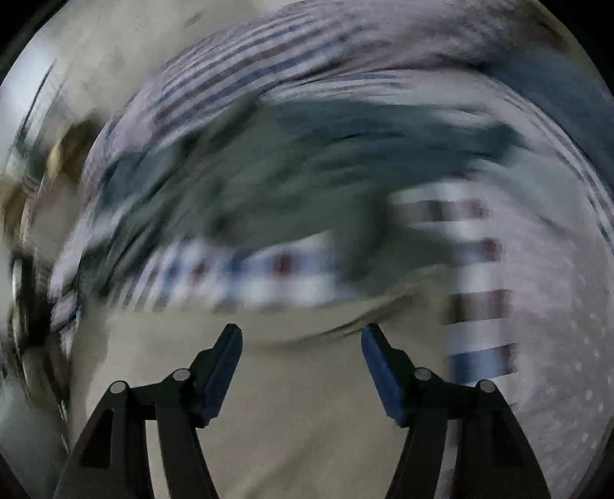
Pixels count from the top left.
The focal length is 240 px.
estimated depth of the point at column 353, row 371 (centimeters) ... 15.7
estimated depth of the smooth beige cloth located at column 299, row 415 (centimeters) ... 15.0
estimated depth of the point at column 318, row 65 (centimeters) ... 39.3
